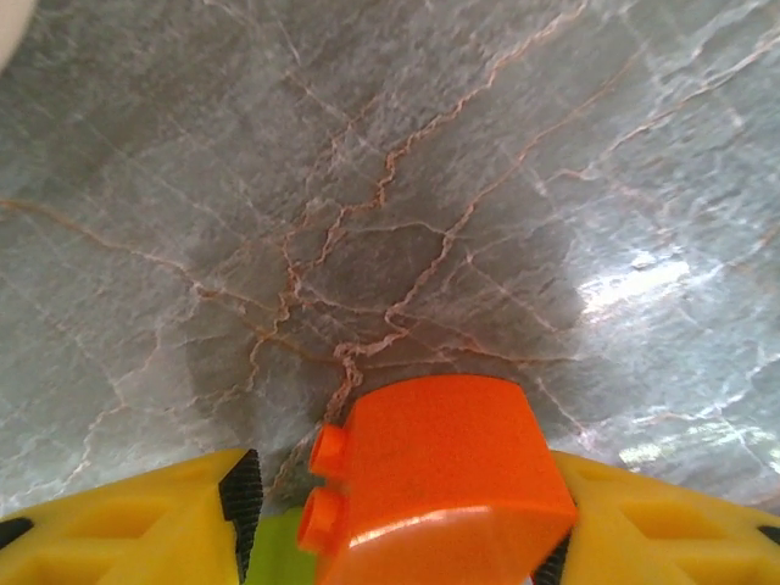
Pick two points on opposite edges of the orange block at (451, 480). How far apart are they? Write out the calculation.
Physical size ≈ 3.9 cm
Opposite edges: (328, 480), (562, 480)
Size in the image = 562 - 328 = 234 px
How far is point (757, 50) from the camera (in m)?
0.071
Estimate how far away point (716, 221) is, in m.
0.082
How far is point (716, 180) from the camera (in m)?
0.079
